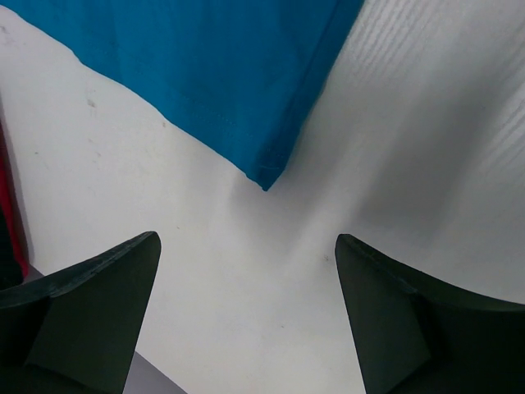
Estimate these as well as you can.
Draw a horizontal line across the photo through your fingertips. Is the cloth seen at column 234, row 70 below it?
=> No
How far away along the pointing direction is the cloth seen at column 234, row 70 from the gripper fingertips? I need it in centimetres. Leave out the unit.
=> 6.3
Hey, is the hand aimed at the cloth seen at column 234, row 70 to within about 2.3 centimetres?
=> No
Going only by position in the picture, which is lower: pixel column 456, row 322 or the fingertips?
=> Pixel column 456, row 322
